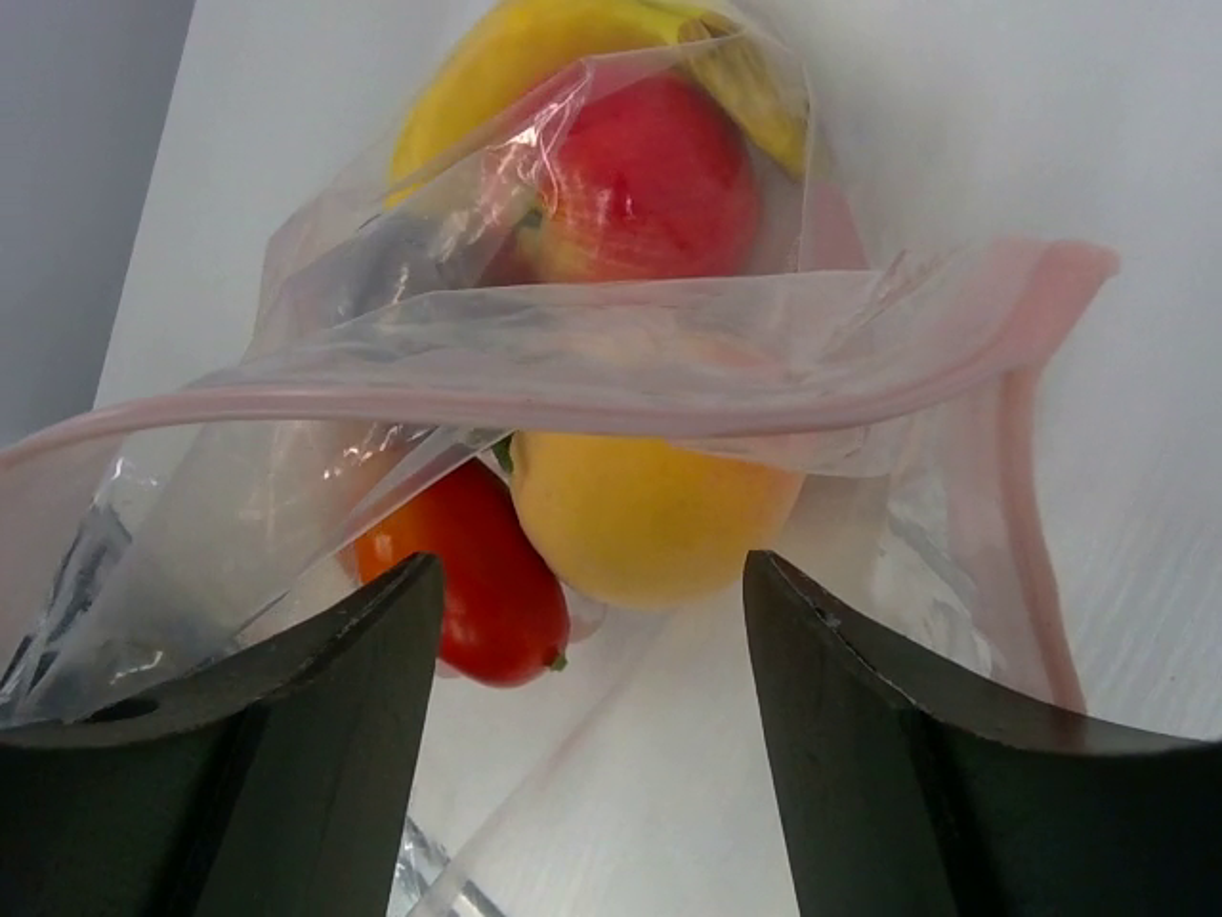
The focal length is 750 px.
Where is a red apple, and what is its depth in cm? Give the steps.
Pixel: (652, 191)
Edge pixels: (634, 82), (643, 277)
Span in the image = sqrt((643 - 634)^2 + (277 - 82)^2) = 195 px
True span ≈ 5.1 cm
Distance from the camera = focal length * true span / span in the image = 750 * 5.1 / 195 = 19.6 cm
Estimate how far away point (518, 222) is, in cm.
19.9
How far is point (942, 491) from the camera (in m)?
0.206
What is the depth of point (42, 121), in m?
0.509
